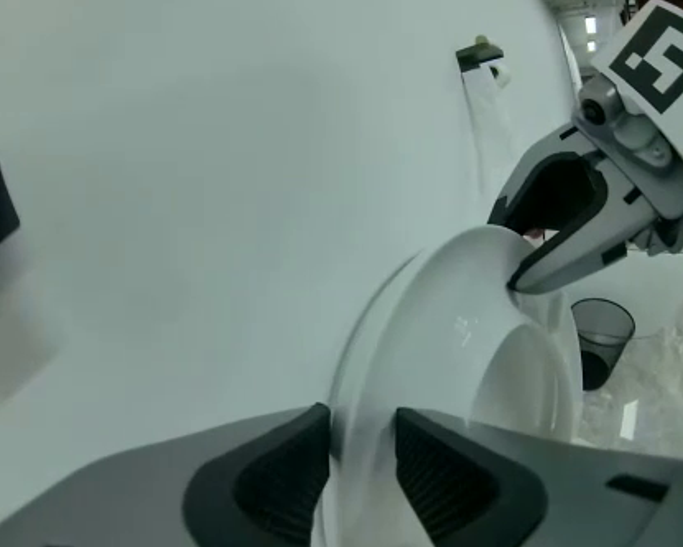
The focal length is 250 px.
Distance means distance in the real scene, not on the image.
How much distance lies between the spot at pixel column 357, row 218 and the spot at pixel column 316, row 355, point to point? Straight line: 249mm.
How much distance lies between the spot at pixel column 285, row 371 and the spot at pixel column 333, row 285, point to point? Straight line: 163mm.
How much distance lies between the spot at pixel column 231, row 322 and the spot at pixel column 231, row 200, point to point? Straight line: 161mm.
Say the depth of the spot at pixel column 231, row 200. Estimated at 301mm.
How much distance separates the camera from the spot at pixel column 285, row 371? I'd say 382mm.
